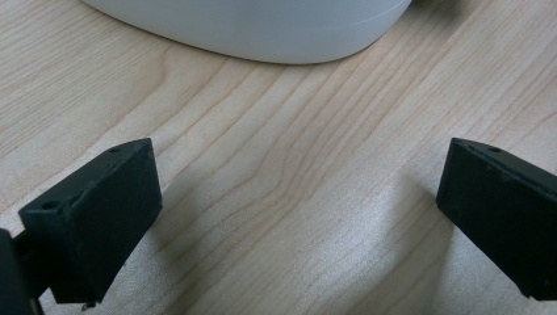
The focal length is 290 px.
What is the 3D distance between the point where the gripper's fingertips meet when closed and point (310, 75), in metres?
0.035

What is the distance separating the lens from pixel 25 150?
3.98 inches

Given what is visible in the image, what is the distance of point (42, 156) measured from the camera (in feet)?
0.329

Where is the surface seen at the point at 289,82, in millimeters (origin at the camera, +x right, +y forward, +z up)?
(4, 113, 30)

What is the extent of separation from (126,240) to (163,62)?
0.253 feet

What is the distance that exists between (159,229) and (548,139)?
5.62 inches

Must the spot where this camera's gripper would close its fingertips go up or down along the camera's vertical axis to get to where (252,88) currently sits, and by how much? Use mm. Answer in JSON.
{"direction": "up", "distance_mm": 29}

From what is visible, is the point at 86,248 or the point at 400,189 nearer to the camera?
the point at 86,248

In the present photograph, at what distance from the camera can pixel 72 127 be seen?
0.105 meters

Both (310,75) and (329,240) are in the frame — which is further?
(310,75)

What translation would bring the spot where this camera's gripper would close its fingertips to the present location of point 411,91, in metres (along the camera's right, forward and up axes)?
(0.043, 0.001, 0.028)

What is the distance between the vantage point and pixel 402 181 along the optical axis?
98 millimetres

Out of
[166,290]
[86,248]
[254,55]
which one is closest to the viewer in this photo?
[86,248]

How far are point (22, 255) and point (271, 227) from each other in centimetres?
6.0

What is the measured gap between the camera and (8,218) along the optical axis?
3.62 inches

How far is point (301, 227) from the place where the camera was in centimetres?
9.2

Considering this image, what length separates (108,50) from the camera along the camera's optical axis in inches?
4.67

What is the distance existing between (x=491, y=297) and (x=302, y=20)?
4.07 inches

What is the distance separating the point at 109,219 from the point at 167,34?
0.274 ft

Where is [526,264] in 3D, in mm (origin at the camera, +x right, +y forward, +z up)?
(54, 62, -23)

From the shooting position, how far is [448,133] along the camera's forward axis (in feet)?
0.347

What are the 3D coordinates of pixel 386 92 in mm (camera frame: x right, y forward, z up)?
(43, 112, 26)

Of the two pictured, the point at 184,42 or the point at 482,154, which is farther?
the point at 184,42

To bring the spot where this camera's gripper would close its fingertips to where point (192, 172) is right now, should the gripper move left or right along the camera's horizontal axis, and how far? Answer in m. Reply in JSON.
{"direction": "left", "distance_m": 0.040}

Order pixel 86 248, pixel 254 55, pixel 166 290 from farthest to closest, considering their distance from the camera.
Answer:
1. pixel 254 55
2. pixel 166 290
3. pixel 86 248

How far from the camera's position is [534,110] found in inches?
4.35

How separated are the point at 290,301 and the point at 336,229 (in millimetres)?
26
